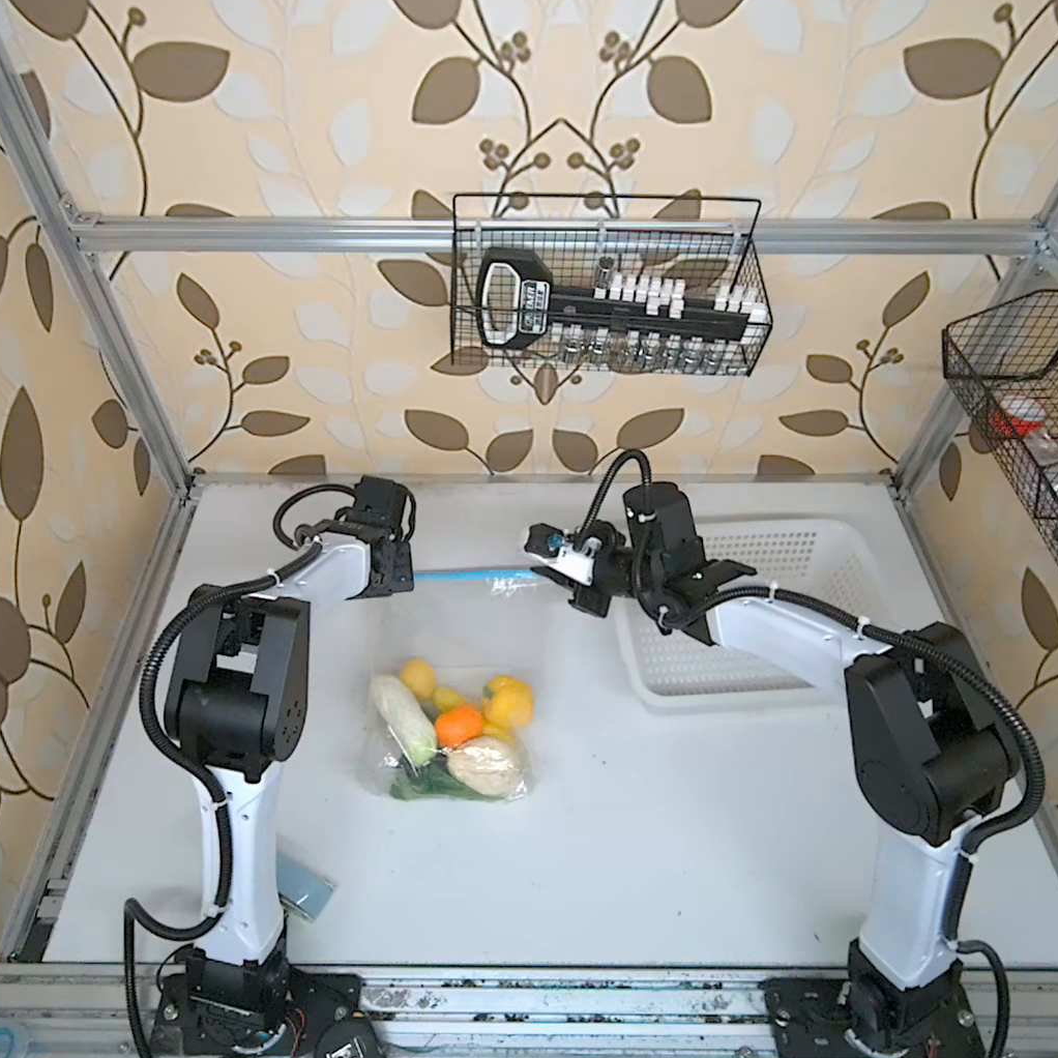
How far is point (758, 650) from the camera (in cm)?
64.8
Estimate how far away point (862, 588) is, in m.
0.996
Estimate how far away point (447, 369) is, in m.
1.103
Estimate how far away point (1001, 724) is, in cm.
47.5
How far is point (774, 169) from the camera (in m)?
0.887
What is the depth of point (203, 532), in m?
1.183
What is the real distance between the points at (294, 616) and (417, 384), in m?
0.622
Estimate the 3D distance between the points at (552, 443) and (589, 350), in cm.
32.5
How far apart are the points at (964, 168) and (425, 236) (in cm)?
63.2
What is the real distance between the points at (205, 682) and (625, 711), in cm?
56.1
